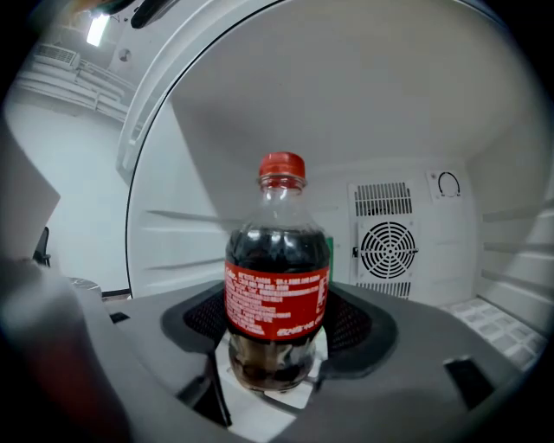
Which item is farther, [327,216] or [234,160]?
[327,216]

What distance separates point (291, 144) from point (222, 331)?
181mm

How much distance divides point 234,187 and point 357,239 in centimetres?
18.0

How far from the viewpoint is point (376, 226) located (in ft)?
0.53

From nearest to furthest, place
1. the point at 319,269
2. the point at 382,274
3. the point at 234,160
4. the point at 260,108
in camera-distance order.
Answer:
the point at 319,269, the point at 260,108, the point at 234,160, the point at 382,274

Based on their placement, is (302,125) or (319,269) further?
(302,125)

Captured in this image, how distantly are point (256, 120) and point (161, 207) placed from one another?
0.361 ft

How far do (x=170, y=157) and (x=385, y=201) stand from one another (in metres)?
0.26

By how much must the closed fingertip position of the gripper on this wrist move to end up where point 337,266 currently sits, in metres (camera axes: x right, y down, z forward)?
(0.098, 0.020, 0.077)

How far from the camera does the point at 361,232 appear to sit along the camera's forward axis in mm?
171

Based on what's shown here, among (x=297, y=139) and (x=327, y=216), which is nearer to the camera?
(x=297, y=139)

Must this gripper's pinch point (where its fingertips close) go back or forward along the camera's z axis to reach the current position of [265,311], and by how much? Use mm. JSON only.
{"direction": "back", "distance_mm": 57}

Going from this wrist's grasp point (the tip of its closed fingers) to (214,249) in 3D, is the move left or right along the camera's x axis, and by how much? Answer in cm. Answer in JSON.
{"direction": "left", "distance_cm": 5.2}

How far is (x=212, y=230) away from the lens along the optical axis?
4.44 inches

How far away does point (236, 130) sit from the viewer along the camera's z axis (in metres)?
0.11

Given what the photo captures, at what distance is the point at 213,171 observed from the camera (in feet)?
0.36

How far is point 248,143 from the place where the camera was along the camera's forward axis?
128 mm

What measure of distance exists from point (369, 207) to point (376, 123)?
0.12 metres

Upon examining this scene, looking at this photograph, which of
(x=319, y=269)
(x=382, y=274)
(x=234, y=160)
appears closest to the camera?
(x=319, y=269)

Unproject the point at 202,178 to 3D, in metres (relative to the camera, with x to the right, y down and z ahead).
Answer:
(-0.066, -0.035, 0.103)

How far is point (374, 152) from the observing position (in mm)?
140

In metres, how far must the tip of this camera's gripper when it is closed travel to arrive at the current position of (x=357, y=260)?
0.14

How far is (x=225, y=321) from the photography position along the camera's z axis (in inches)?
2.67

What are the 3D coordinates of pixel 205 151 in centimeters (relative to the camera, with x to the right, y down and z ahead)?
(-6.6, -6.0, 10.3)

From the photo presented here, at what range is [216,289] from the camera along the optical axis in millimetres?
65

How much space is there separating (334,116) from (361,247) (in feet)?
0.55

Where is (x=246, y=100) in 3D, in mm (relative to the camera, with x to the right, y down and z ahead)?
(-26, -97, 85)
